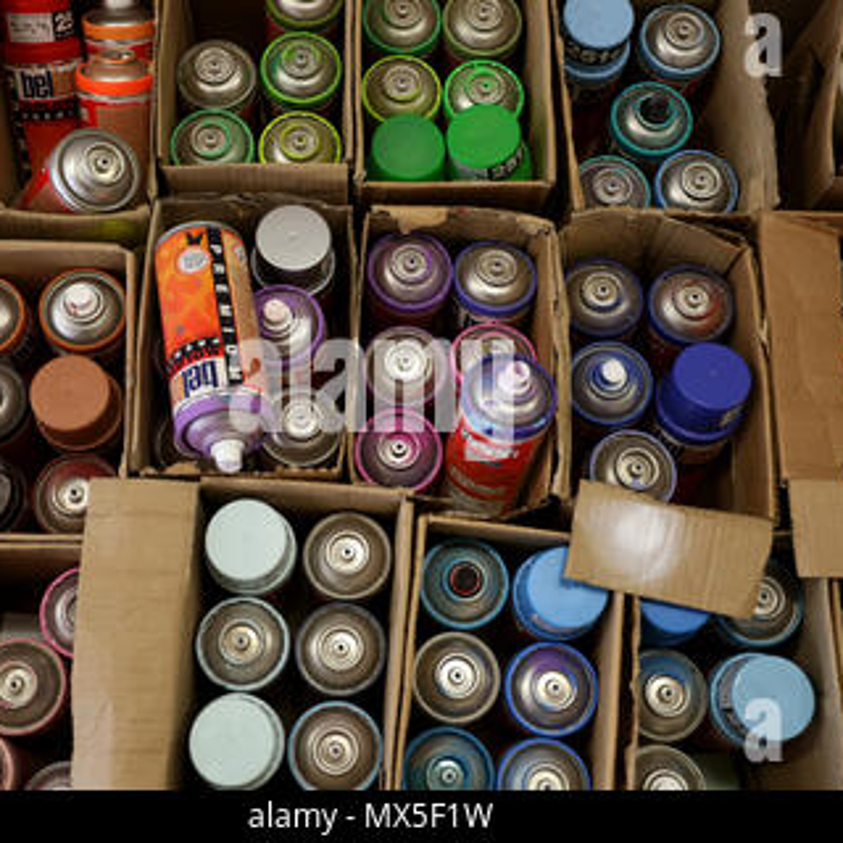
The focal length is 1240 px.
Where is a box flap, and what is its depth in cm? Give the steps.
Location: (135, 633)
Edge pixels: (125, 788), (146, 480)
Apparent size = sqrt((146 - 125)^2 + (788 - 480)^2) = 309 px
Real size: about 20.4 cm
Depth = focal length * real size / apparent size = 1240 * 20.4 / 309 = 81.9 cm
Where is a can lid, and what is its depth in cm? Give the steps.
Location: (407, 151)
Edge pixels: (372, 151), (443, 148)
Apparent size = sqrt((443 - 372)^2 + (151 - 148)^2) = 71 px
Real size: about 5.5 cm
Depth = focal length * real size / apparent size = 1240 * 5.5 / 71 = 96.1 cm
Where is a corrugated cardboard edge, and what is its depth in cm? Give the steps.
Location: (667, 551)
Edge pixels: (572, 528), (762, 570)
Apparent size = sqrt((762 - 572)^2 + (570 - 528)^2) = 195 px
Real size: about 13.5 cm
Depth = focal length * real size / apparent size = 1240 * 13.5 / 195 = 85.8 cm
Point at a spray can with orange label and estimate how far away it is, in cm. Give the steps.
Location: (212, 343)
Edge pixels: (196, 222), (227, 472)
Apparent size = sqrt((227 - 196)^2 + (472 - 222)^2) = 252 px
Real size: about 17.6 cm
Depth = focal length * real size / apparent size = 1240 * 17.6 / 252 = 86.6 cm
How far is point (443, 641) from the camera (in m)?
0.881
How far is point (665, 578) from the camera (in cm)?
86.5
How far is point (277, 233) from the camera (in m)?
0.924
